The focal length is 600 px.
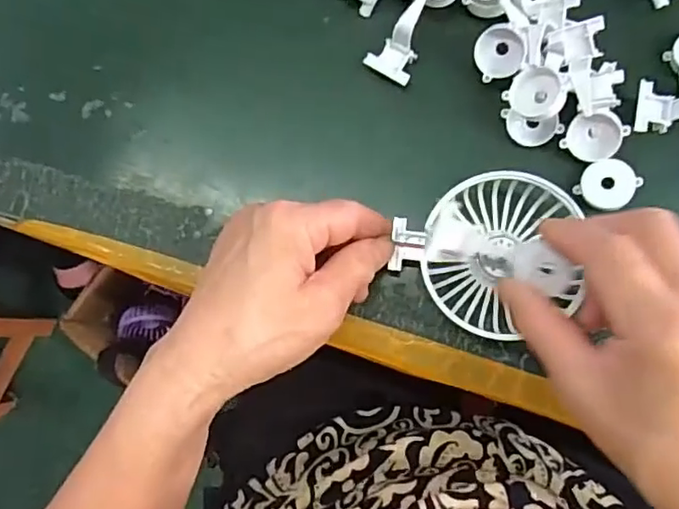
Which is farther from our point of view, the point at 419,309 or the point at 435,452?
the point at 435,452

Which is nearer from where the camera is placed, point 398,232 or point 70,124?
point 398,232

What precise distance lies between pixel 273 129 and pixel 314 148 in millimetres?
29

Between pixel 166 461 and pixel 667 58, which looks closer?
pixel 166 461

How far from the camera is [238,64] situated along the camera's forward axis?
37.6 cm

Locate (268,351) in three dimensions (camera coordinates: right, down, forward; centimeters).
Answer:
(-3.3, 4.5, 28.1)

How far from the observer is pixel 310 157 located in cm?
36.7

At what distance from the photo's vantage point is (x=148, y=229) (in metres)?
0.375

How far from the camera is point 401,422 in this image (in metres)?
0.450

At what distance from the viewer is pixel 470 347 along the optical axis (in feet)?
1.143

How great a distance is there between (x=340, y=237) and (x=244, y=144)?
4.09 inches

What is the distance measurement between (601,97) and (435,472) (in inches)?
9.26

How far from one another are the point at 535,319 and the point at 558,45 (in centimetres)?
15.6

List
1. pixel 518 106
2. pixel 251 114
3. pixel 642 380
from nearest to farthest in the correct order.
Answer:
pixel 642 380 < pixel 518 106 < pixel 251 114

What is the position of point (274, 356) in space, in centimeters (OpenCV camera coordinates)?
(-3.0, 4.8, 28.5)

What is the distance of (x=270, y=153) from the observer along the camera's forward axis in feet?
1.213

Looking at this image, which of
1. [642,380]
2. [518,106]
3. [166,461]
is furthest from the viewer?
[518,106]

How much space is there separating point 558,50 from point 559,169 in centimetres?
6.6

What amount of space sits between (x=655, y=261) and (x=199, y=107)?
27.0 cm

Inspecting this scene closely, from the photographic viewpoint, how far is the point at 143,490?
0.276 m

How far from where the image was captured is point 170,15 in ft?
1.250

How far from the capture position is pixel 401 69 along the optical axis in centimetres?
35.7

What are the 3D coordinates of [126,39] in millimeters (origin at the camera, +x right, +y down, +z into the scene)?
(-137, -138, 385)
